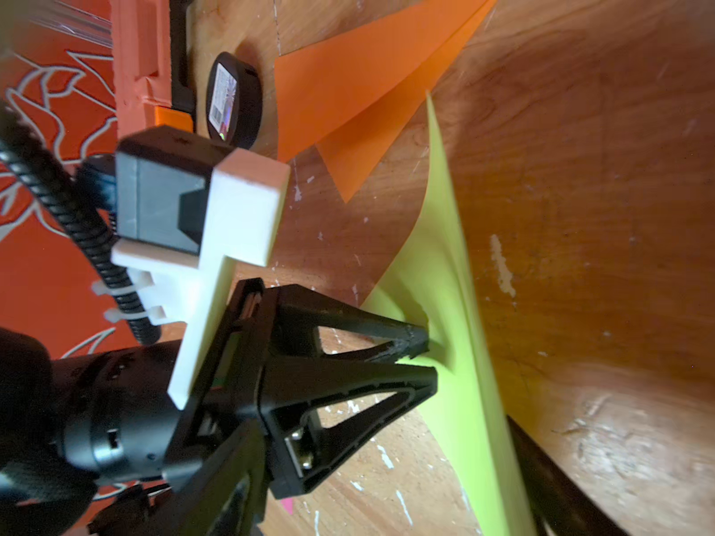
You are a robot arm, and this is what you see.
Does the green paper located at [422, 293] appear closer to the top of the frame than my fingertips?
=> Yes.
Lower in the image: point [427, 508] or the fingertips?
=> In the image, point [427, 508] appears lower than the fingertips.
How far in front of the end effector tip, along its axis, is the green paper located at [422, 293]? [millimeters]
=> That'd be 84 millimetres.
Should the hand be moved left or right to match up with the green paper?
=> From what I can see, right.
